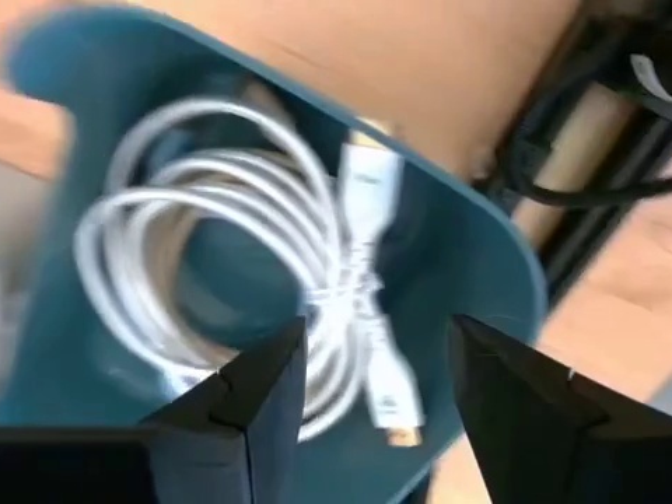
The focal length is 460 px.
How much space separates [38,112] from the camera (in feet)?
0.80

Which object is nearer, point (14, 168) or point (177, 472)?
point (177, 472)

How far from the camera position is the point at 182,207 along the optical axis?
23.0cm

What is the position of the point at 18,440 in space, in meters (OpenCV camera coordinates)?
(-0.025, 0.015, 0.034)

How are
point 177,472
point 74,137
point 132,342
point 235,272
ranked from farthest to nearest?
1. point 235,272
2. point 132,342
3. point 74,137
4. point 177,472

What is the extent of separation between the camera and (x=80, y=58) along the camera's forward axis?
15.0cm

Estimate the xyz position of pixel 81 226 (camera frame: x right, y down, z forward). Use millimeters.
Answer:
(-117, -12, 206)

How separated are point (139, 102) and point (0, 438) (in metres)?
0.19

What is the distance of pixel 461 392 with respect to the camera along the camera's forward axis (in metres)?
0.10

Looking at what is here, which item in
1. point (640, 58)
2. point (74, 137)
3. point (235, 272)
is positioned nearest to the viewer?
point (74, 137)

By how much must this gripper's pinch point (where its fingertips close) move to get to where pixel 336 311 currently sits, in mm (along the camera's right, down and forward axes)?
(-9, 6, 80)

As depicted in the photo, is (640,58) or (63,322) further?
(63,322)

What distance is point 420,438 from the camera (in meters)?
0.18

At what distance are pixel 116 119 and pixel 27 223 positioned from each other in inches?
5.20

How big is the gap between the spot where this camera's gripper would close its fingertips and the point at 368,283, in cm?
7.5

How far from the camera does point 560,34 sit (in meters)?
0.22

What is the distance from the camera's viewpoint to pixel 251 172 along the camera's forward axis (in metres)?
0.19

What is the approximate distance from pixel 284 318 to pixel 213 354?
0.05 metres

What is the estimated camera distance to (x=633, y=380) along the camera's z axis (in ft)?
0.99

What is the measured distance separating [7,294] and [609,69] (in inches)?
14.52

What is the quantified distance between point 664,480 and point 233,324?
250 millimetres

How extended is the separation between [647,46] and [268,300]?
0.727 feet

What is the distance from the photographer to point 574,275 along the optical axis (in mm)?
254

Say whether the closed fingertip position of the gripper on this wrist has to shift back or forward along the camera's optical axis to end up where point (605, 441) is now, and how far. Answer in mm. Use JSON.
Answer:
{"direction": "back", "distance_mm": 56}

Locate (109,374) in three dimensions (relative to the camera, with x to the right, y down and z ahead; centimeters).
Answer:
(-14.7, 8.0, 29.1)

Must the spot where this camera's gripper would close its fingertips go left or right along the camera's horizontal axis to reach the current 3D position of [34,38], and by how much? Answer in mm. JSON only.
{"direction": "left", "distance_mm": 97}

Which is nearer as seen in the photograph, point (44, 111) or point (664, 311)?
point (44, 111)
